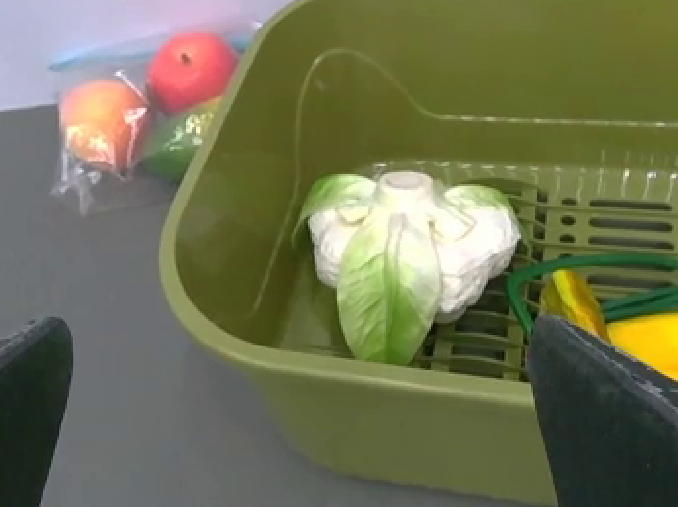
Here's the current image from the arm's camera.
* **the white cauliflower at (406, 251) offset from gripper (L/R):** 5 cm right
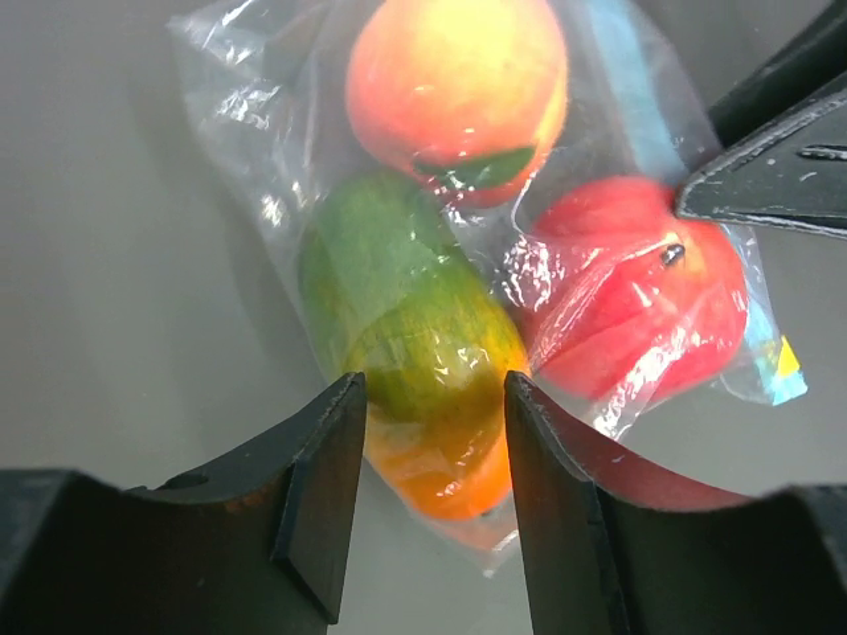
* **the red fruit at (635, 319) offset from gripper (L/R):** 6 cm right
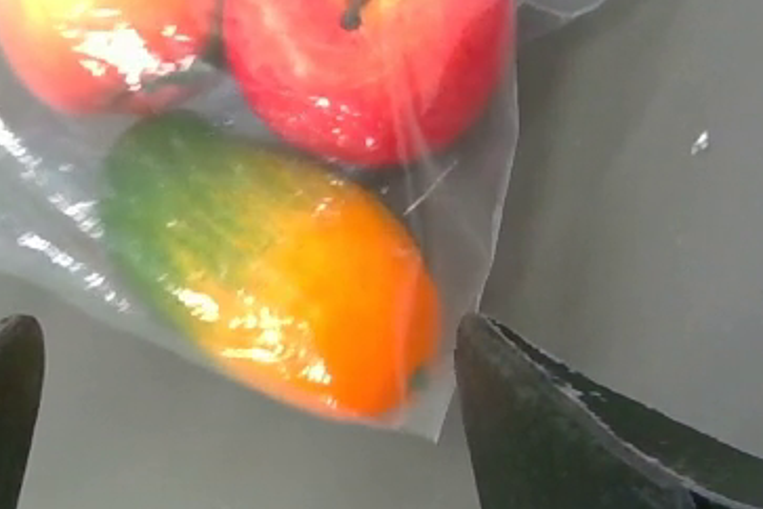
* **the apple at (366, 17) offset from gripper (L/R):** 3 cm right
